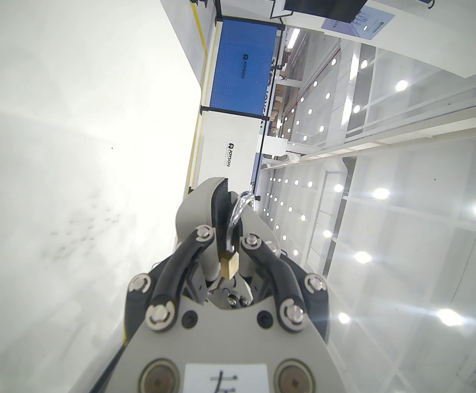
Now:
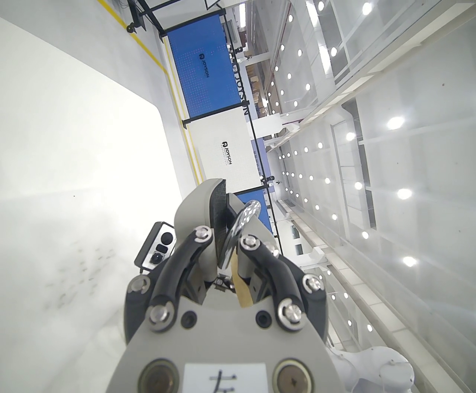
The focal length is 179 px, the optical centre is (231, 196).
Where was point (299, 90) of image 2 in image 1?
[313, 128]
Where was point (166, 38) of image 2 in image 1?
[220, 23]
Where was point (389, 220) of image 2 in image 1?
[341, 274]
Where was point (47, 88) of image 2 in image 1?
[133, 28]
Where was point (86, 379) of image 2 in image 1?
[48, 342]
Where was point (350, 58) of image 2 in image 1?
[368, 122]
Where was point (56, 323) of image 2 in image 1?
[45, 276]
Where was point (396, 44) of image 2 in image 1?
[412, 128]
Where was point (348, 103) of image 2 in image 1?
[348, 159]
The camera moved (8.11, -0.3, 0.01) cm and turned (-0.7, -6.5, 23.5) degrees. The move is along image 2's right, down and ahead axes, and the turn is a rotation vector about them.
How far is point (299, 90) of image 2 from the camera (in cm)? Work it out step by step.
Match in image 1: (313, 128)
Lens distortion: small
Without the rotation = (313, 128) rotated by (0.7, 6.5, -23.5) degrees = (302, 89)
Shift in x = 302 - 299 = 3 px, too small to triangulate
Depth ~ 873.6 cm
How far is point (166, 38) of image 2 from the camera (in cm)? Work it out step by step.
Match in image 1: (220, 23)
Lens distortion: too large to triangulate
Depth ~ 273.5 cm
